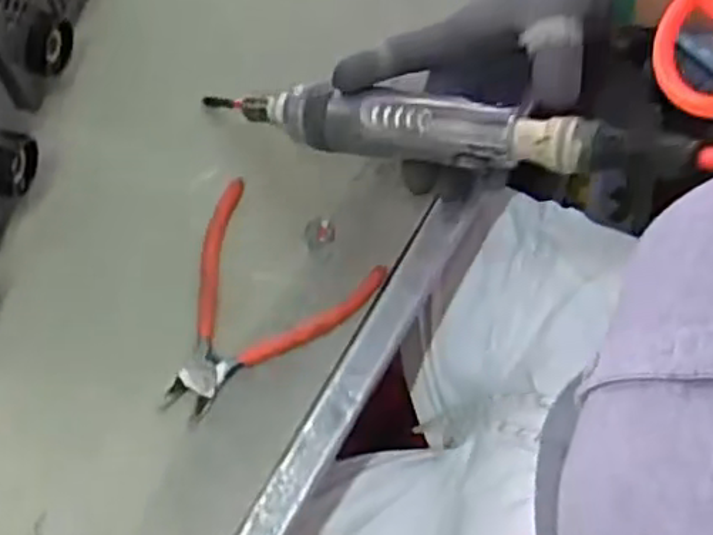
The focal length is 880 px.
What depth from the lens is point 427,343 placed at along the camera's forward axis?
667 mm

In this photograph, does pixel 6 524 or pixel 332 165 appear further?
pixel 332 165

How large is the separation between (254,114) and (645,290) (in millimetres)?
301

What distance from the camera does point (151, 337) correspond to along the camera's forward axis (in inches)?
20.88

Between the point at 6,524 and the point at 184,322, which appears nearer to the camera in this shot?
the point at 6,524

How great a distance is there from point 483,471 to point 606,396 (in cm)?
22.7

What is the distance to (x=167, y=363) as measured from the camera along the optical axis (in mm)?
524

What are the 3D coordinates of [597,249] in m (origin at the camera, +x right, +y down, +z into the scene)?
(0.173, -0.013, 0.638)

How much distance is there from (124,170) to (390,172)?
0.564 ft

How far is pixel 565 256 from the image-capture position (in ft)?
2.108

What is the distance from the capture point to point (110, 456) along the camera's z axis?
1.633ft

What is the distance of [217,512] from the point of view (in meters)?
0.489

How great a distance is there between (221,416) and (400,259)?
0.470 feet

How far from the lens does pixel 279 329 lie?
527mm

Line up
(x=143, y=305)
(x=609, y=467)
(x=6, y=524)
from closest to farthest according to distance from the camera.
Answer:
1. (x=609, y=467)
2. (x=6, y=524)
3. (x=143, y=305)

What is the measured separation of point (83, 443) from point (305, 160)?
217mm

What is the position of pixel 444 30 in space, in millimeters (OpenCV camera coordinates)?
(50, -134, 497)

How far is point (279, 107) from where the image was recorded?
21.32 inches

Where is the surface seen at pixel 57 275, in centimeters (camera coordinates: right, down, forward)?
(-18.5, 0.5, 53.7)

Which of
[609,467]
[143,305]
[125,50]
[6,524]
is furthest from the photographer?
[125,50]

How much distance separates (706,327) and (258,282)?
0.292m

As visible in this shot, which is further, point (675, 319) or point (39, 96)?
point (39, 96)

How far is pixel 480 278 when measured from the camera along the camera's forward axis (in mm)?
661
